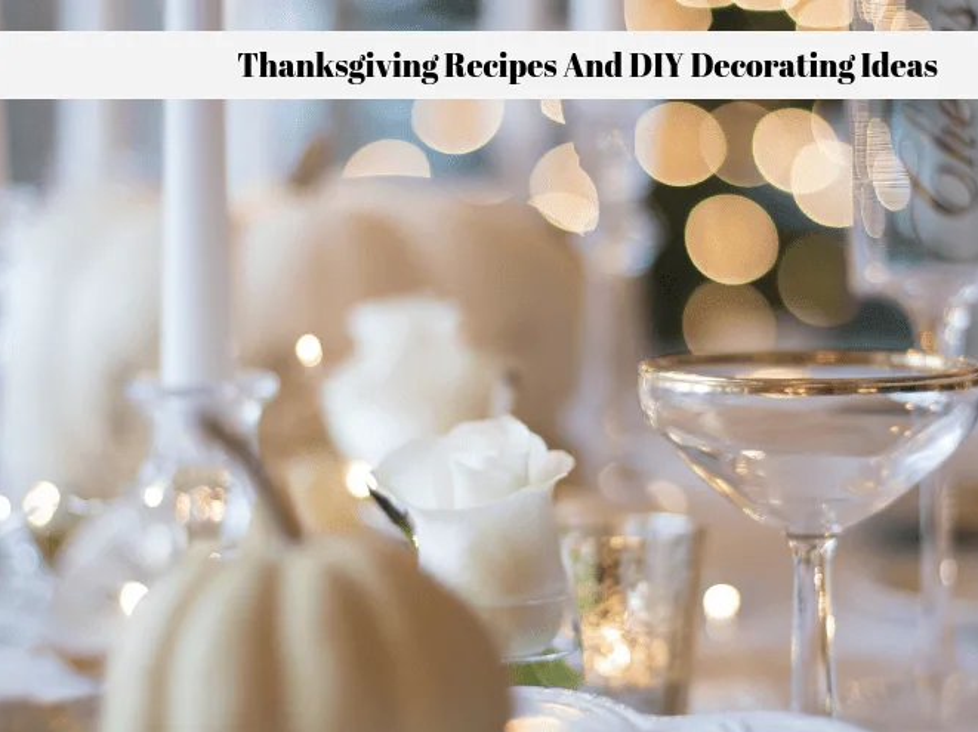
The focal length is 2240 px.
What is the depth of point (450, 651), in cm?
50.7
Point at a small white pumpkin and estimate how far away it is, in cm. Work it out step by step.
Location: (302, 694)
Opposite edges: (107, 694), (506, 694)
Size in pixels = 506 - 107 = 399 px
True size ≈ 8.9 cm
Depth = focal length * true size / size in pixels = 2240 * 8.9 / 399 = 50.0 cm
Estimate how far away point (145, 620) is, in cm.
49.9
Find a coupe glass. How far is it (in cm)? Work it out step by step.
Location: (811, 453)
Opposite edges: (808, 355), (826, 713)
Size in pixels = sqrt((826 - 808)^2 + (713 - 355)^2) = 358 px
True size ≈ 9.8 cm
Depth = focal length * true size / size in pixels = 2240 * 9.8 / 358 = 61.3 cm
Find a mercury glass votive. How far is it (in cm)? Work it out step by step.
Location: (638, 607)
Opposite edges: (629, 515), (647, 712)
Size in pixels = sqrt((647 - 629)^2 + (712 - 515)^2) = 198 px
True size ≈ 6.2 cm
Depth = focal length * true size / size in pixels = 2240 * 6.2 / 198 = 70.1 cm
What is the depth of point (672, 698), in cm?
70.6
